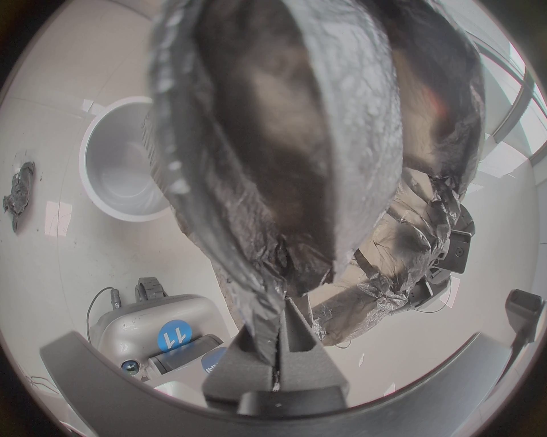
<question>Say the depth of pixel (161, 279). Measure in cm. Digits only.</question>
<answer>45.1</answer>
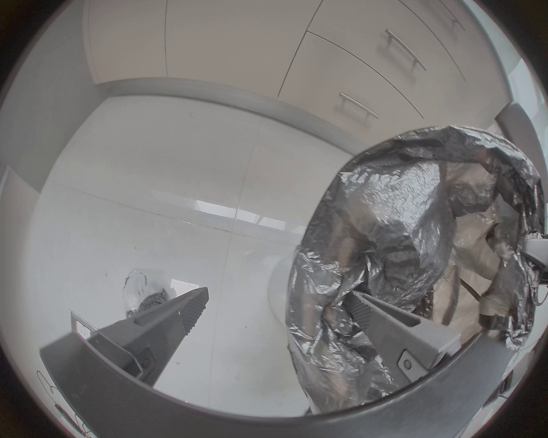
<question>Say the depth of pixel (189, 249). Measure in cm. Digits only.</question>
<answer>29.1</answer>
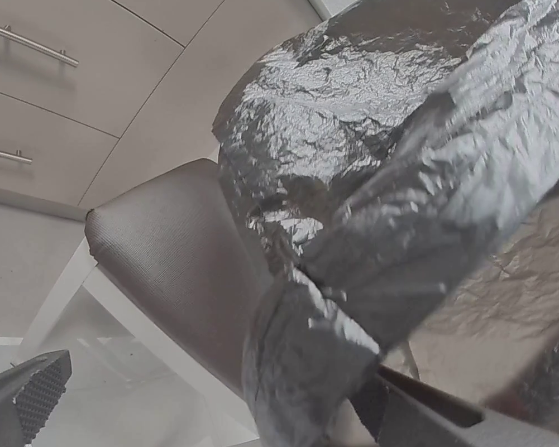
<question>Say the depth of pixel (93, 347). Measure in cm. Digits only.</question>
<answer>51.5</answer>
